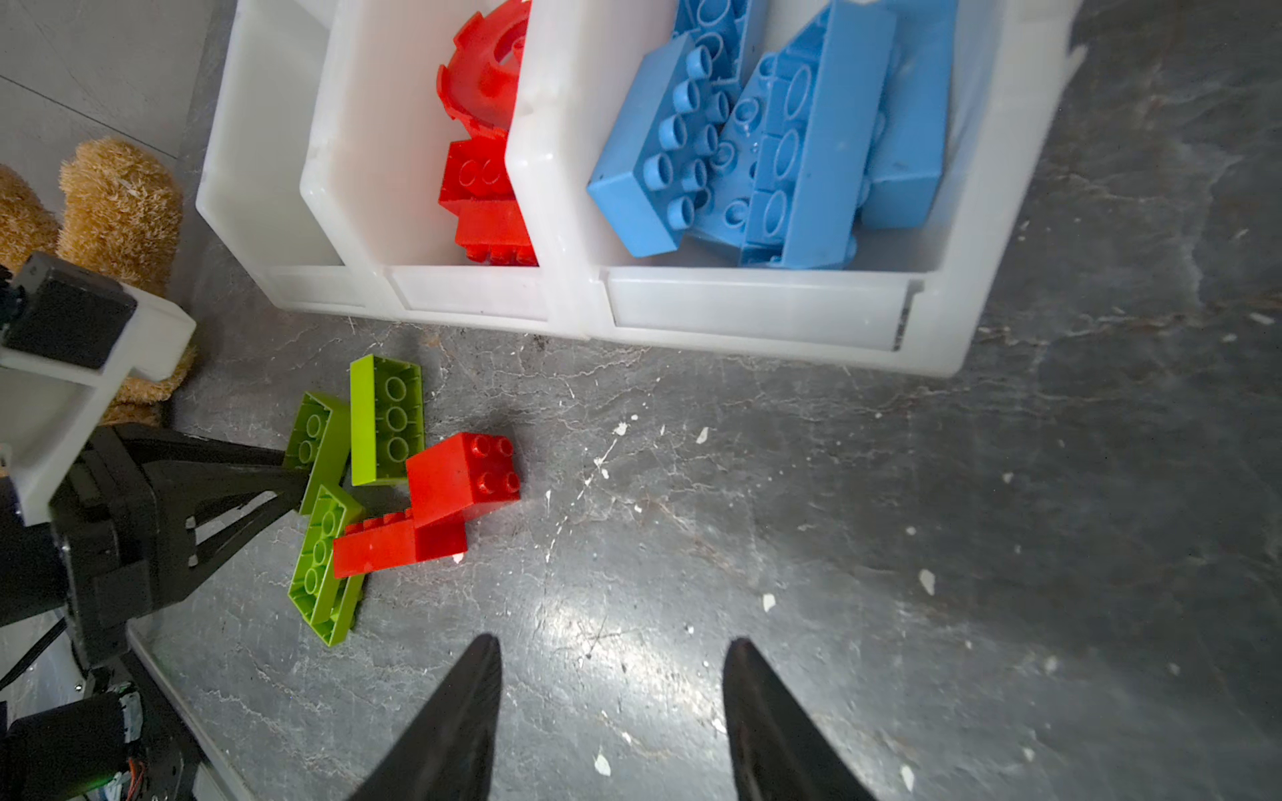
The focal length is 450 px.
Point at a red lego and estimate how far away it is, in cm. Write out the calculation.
Location: (465, 479)
Edges: (410, 490), (512, 466)
Span in pixels = √((512 - 410)² + (490 - 466)²) = 105 px
Physical span ≈ 4.7 cm
Depth = focal length · physical span / span in pixels = 450 · 4.7 / 105 = 20.1 cm
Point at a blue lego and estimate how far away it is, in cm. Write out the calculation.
Location: (648, 187)
Edges: (615, 124), (706, 164)
Span in pixels = √((706 - 615)² + (164 - 124)²) = 99 px
Physical span ≈ 3.2 cm
Depth = focal length · physical span / span in pixels = 450 · 3.2 / 99 = 14.5 cm
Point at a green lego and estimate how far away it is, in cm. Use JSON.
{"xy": [389, 438], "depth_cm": 24.0}
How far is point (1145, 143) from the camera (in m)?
0.131
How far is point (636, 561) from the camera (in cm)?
18.9
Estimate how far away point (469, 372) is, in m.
0.245
